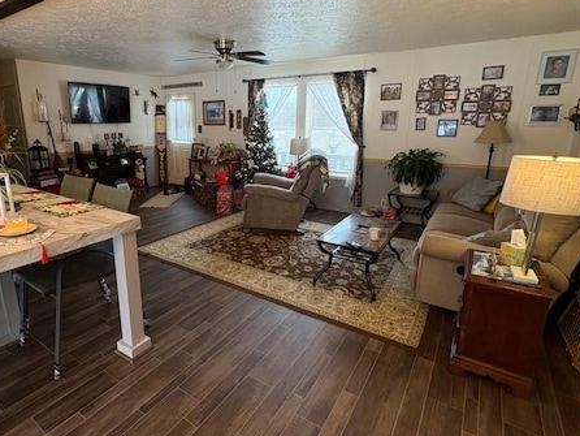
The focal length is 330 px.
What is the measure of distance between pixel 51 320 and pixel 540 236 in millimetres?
3347

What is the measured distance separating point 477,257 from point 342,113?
334 centimetres

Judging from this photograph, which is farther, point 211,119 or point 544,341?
point 211,119

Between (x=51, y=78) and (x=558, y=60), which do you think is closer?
(x=558, y=60)

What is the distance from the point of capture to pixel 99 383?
5.80ft

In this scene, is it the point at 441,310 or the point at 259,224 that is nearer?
the point at 441,310

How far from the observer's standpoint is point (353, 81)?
4786mm

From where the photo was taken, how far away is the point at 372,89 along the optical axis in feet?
15.7

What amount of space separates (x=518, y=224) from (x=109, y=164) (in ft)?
19.2

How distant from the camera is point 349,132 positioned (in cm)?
506

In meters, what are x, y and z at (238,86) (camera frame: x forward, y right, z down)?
(5.67, -0.96, -2.37)

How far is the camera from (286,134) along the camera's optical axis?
5.53 meters

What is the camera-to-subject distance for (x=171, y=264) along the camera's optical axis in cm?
321

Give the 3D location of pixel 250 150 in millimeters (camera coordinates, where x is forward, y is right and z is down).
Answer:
(5584, -734, -1187)

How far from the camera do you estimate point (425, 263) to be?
2637 mm

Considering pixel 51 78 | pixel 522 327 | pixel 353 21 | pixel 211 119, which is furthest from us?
pixel 211 119

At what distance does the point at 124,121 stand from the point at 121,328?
5043mm

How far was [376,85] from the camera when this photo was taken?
4.76 m

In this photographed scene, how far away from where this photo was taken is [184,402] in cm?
173

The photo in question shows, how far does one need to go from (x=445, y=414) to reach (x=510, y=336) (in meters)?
0.55

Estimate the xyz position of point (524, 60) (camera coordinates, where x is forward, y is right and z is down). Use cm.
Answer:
(406, 261, -181)

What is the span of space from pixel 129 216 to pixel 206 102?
490 cm

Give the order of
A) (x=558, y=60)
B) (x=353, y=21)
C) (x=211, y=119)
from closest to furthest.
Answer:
1. (x=353, y=21)
2. (x=558, y=60)
3. (x=211, y=119)
